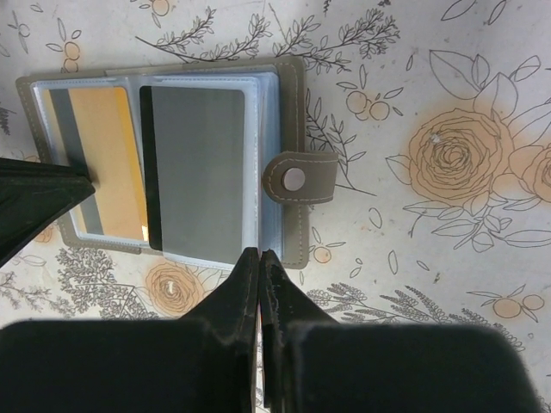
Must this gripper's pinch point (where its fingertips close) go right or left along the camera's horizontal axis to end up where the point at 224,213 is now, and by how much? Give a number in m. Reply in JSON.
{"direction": "left", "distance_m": 0.019}

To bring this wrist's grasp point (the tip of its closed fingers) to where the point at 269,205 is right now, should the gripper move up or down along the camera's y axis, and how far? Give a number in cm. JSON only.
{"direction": "up", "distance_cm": 2.1}

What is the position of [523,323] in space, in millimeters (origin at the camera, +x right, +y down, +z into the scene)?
(116, 55, 177)

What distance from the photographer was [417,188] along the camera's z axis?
170 mm

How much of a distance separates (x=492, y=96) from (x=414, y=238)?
68 millimetres

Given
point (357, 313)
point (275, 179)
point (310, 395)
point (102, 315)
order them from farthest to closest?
1. point (102, 315)
2. point (357, 313)
3. point (275, 179)
4. point (310, 395)

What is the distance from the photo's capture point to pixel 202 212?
18.5 cm

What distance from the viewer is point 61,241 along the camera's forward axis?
0.241 meters

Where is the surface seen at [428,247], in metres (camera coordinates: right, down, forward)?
(0.072, 0.019, 0.177)

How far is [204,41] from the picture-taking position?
6.81 inches

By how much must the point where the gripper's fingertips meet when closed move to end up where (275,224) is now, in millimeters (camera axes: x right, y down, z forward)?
(6, -11, 38)

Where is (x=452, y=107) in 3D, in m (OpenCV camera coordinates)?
(0.073, -0.041, 0.156)

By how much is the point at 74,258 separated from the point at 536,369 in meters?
0.272

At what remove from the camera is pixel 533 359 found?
182mm

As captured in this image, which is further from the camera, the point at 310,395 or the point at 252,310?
the point at 252,310

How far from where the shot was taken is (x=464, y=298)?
181mm

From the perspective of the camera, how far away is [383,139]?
0.167m

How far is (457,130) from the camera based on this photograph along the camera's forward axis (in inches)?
6.21

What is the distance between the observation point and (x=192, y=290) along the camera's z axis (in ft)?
0.734

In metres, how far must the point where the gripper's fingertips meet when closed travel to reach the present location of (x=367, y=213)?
0.061

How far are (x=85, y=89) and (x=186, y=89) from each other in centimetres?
6.0

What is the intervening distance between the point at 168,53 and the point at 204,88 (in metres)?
0.034

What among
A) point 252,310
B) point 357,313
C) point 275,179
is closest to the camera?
point 252,310

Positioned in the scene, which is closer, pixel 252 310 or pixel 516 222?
pixel 252 310

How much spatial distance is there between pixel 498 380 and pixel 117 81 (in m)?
0.193
